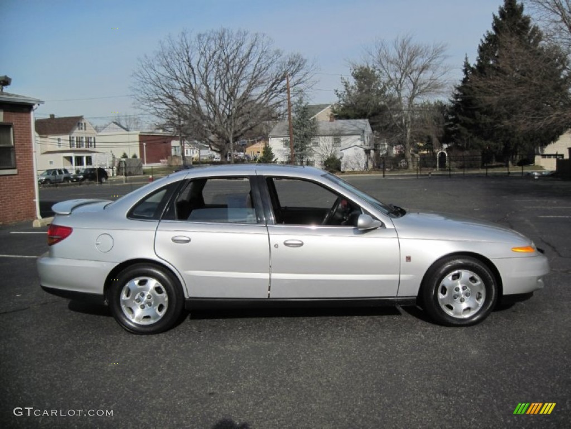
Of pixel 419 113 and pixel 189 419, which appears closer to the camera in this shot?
pixel 189 419

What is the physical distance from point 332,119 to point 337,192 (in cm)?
5985

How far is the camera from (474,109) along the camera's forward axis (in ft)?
169

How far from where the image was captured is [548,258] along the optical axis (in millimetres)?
7590

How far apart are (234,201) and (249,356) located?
1.50m

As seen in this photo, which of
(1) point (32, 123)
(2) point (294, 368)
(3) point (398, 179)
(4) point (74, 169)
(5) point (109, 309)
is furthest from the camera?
(4) point (74, 169)

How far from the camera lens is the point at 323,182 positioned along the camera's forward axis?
15.8 feet

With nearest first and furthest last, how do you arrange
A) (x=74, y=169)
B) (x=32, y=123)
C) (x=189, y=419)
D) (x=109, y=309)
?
(x=189, y=419) < (x=109, y=309) < (x=32, y=123) < (x=74, y=169)

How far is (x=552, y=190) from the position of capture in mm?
21359

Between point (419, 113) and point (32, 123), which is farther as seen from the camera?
point (419, 113)

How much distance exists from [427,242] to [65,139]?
74575mm

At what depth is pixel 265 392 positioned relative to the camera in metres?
3.49

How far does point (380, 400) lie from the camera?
11.0 ft

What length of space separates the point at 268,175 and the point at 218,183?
537 millimetres

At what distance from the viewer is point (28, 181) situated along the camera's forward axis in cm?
1430

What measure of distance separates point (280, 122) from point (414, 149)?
17353mm

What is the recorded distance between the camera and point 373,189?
84.8 ft

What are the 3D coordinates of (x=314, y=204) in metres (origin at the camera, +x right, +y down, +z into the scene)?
(0.46, -0.16, 7.96)

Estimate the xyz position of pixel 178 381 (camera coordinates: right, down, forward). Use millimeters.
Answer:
(-786, 1230, 3697)

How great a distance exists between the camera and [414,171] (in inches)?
1950

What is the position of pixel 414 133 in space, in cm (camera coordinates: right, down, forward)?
(1452, -912, 5647)

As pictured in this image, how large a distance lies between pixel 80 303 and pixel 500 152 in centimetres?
5171
